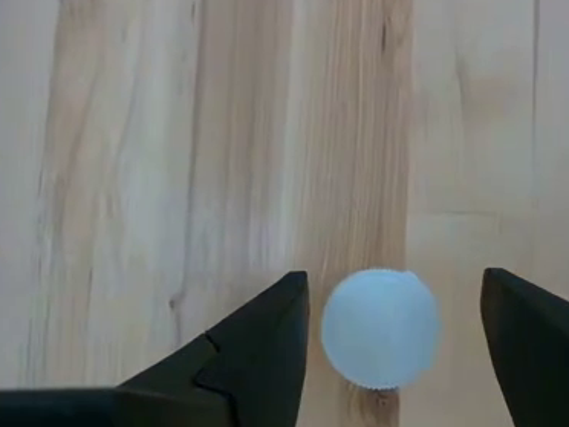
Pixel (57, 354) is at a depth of 18 cm.
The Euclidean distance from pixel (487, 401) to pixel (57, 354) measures 15 cm.
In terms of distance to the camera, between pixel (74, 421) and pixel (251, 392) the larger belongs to pixel (251, 392).
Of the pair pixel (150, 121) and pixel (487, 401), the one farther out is pixel (150, 121).
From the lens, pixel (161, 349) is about 18 cm away.
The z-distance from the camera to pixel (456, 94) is 17 cm.
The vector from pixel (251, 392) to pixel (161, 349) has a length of 12 cm.
